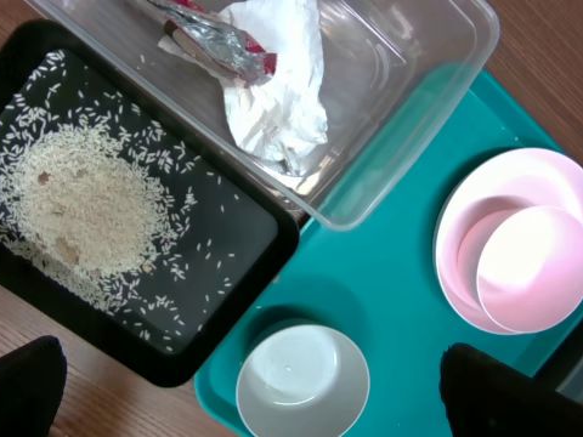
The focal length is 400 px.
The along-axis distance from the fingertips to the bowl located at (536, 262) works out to 27.5 cm.
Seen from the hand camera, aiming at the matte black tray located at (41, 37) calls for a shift up.
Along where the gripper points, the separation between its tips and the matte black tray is 27.7 cm.
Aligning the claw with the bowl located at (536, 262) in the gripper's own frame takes 29.1 cm to the right and 14.6 cm down.
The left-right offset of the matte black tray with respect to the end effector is 17.3 cm to the left.
